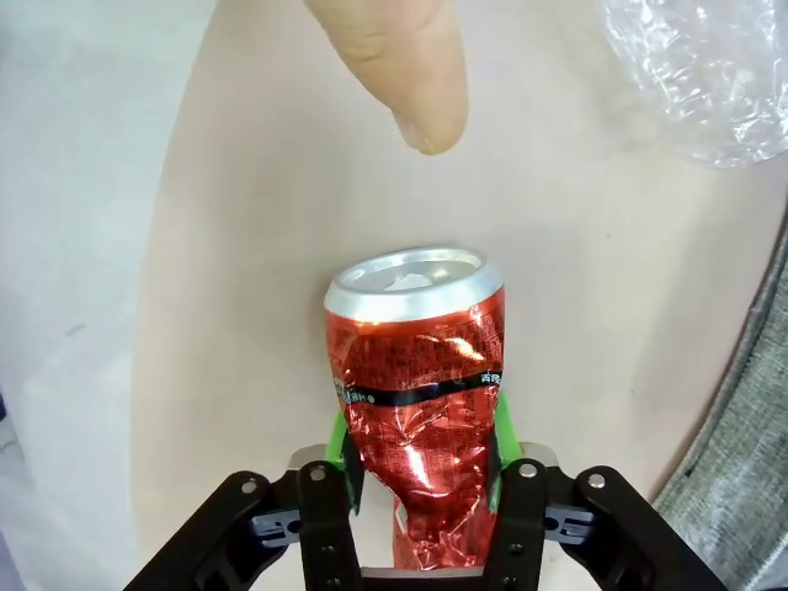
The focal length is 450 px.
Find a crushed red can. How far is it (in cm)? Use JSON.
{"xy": [414, 317], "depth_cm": 11.2}
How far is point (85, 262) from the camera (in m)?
0.137
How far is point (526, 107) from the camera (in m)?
0.138
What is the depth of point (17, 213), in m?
0.126
